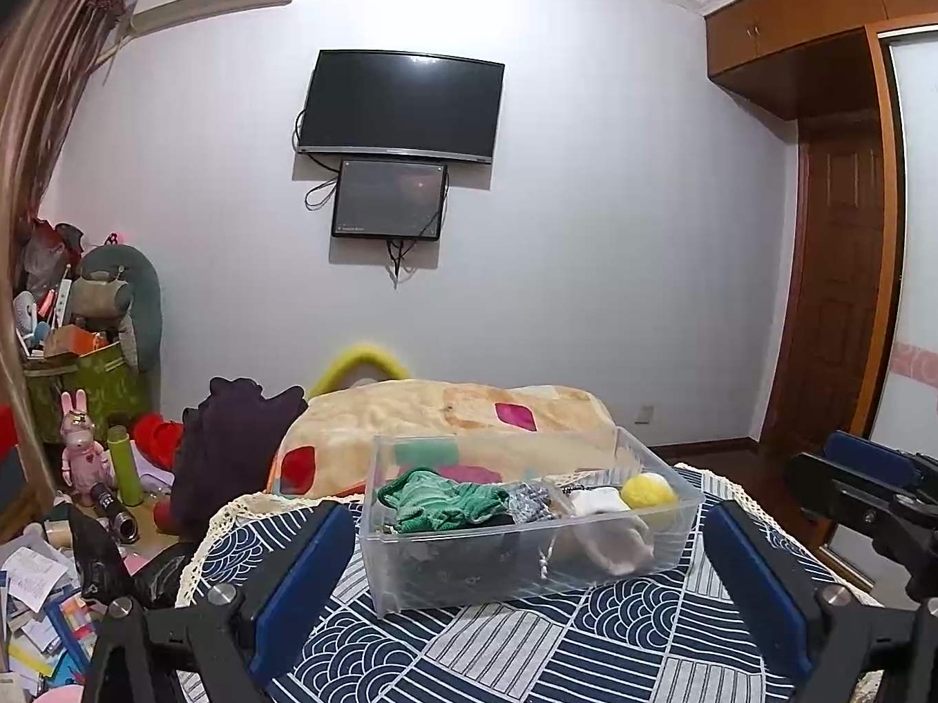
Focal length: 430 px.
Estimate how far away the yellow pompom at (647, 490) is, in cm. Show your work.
Real size ~ 4.2 cm
Edge pixels: (620, 494), (671, 487)
Apparent size = sqrt((671 - 620)**2 + (494 - 487)**2) = 51 px
Distance from the camera = focal length * real size / apparent size = 430 * 4.2 / 51 = 35.4 cm
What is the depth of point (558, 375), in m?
1.84
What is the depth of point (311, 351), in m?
1.47
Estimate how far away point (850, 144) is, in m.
1.49
